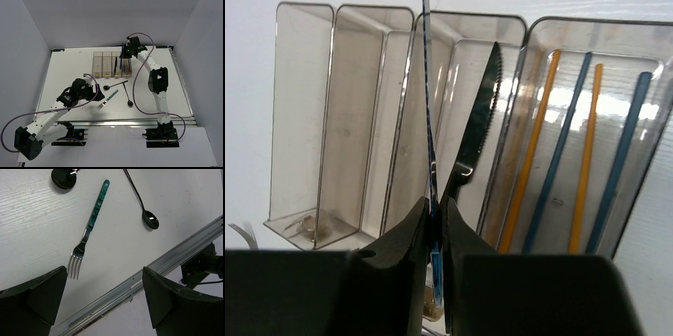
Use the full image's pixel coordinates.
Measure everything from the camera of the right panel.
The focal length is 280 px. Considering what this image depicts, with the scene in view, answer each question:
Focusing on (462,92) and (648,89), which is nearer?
(648,89)

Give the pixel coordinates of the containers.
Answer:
[302,119]

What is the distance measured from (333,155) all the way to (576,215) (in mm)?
272

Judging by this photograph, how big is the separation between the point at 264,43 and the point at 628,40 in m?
0.42

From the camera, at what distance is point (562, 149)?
0.21 m

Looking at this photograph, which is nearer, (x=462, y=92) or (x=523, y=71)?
(x=523, y=71)

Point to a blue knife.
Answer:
(428, 127)

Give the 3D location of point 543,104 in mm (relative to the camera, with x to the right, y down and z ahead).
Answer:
(73, -52, 211)

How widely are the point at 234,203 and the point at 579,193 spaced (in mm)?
532

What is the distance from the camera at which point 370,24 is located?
0.846ft

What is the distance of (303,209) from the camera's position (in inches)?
13.24

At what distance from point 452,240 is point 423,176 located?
19.1 cm

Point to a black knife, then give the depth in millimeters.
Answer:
(474, 136), 242 millimeters

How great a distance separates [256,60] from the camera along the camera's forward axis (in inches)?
14.86

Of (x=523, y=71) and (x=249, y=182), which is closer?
(x=523, y=71)

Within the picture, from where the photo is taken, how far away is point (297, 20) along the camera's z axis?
265mm

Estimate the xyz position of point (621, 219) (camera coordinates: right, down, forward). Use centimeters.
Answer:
(12.5, 3.5, 19.7)

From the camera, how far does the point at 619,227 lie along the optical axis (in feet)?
0.65

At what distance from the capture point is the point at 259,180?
0.42 m

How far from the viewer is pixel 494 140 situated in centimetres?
23.4
